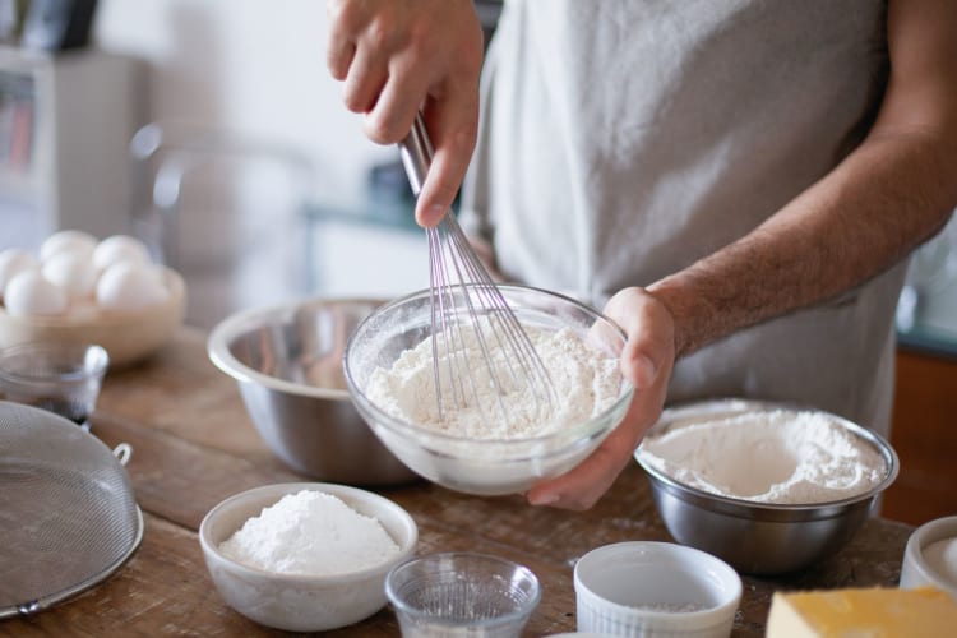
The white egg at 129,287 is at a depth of 1.42 metres.
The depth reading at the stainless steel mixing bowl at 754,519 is 1.06 metres.
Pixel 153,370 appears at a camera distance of 1.44 metres.
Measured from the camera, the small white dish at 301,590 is 0.99 metres away.
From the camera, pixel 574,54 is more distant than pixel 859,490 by 0.27 metres.
